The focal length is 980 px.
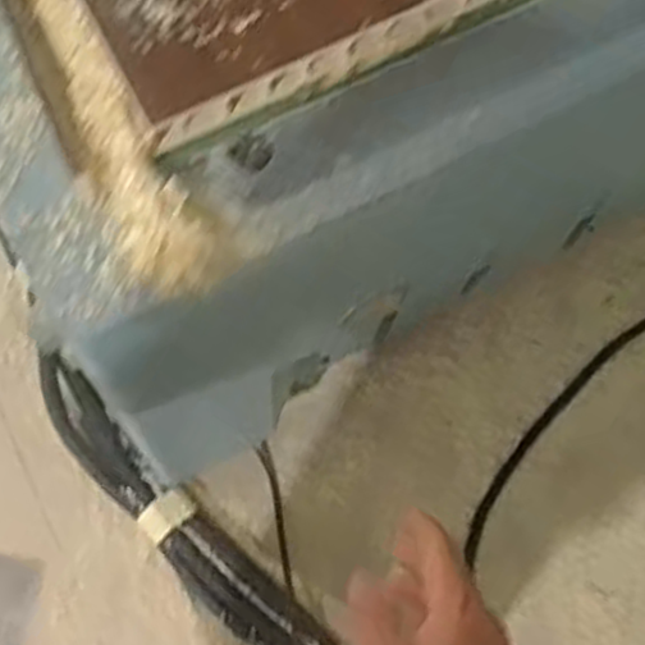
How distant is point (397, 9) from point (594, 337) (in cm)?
91.1

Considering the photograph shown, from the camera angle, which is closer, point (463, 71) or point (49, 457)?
point (463, 71)

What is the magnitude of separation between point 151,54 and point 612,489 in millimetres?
1057

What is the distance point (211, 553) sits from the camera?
1457 millimetres

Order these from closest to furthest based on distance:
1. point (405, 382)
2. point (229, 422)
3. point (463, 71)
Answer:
point (463, 71), point (229, 422), point (405, 382)

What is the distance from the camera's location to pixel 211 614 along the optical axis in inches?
56.48

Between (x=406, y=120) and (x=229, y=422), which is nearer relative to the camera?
(x=406, y=120)

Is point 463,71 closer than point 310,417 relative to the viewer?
Yes

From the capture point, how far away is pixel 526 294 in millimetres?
1621

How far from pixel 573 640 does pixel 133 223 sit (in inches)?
40.19

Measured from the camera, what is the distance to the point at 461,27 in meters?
0.857

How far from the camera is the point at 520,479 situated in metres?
1.524

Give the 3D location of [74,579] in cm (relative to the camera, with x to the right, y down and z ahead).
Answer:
(-37.8, 39.2, 145.6)

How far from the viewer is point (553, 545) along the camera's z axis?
149.8 centimetres

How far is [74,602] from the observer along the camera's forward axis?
1449 mm

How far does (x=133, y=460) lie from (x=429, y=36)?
0.850m

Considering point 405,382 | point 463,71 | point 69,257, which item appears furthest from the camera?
point 405,382

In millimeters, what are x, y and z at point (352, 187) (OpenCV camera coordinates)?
(24, -109, 801)

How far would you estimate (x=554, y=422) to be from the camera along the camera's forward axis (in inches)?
61.39

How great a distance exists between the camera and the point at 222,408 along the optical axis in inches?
55.90

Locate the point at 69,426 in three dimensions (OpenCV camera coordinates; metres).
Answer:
(-0.398, 0.164, 1.509)

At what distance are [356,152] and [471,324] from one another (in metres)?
0.839

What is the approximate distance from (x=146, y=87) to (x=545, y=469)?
38.95 inches
